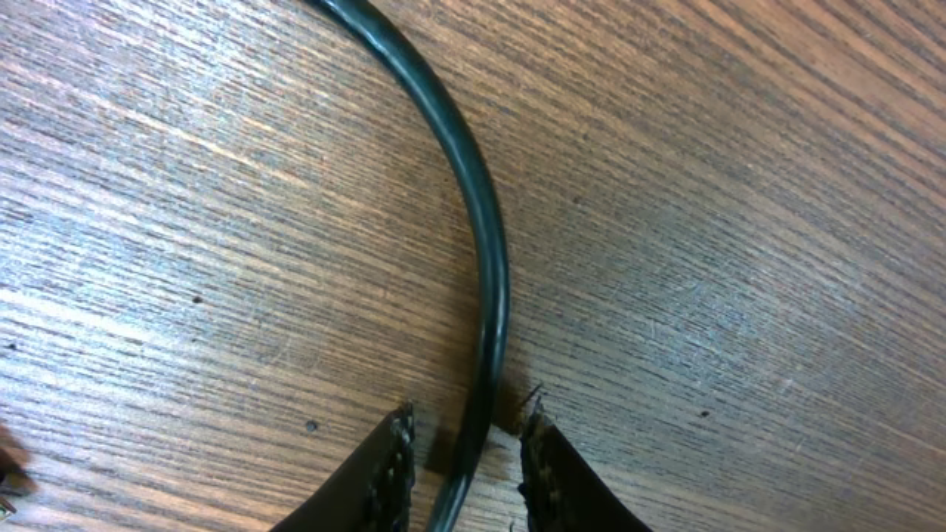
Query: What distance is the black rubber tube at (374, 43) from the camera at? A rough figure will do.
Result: ~0.07 m.
